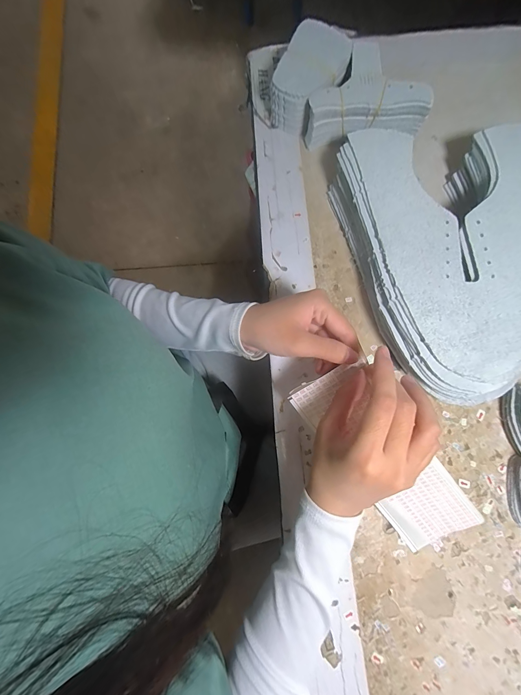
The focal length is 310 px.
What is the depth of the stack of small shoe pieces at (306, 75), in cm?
37.2
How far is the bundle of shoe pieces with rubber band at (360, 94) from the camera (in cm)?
36.6
